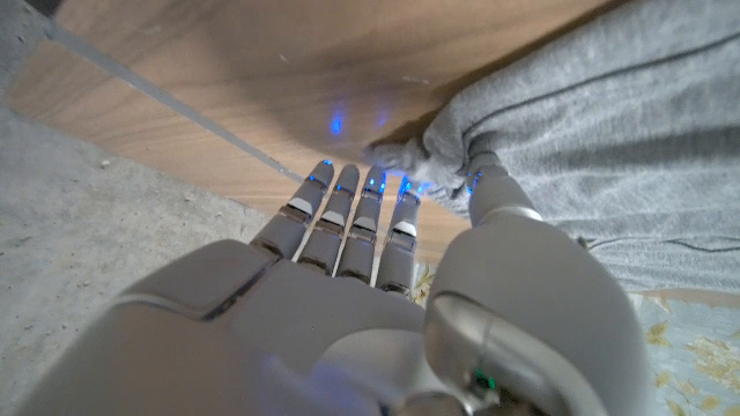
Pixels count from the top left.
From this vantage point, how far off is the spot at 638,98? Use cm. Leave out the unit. 8.6
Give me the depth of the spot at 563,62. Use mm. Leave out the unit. 81
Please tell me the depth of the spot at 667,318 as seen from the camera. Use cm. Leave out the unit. 49.5
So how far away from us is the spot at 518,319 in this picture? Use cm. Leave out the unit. 4.4
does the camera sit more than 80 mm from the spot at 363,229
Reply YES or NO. YES.
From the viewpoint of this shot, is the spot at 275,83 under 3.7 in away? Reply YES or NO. NO.
